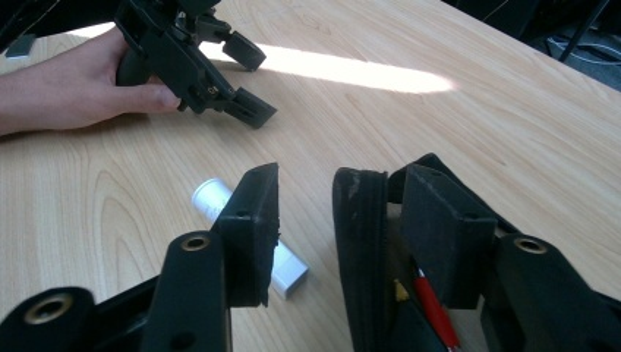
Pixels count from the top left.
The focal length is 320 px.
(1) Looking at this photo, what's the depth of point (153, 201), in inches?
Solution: 9.1 in
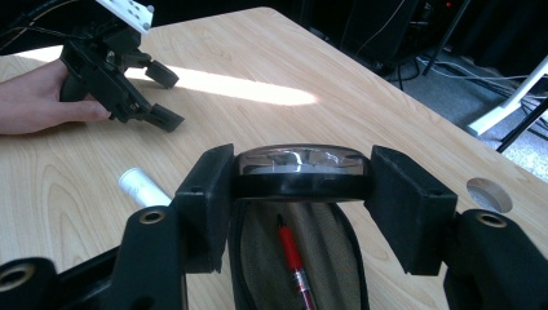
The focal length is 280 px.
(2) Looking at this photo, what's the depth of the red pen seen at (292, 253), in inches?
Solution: 9.6 in
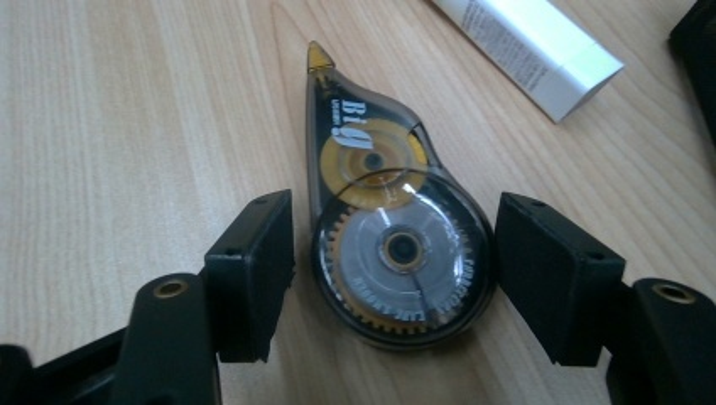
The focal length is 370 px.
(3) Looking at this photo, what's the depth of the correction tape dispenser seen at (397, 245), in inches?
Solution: 3.2 in
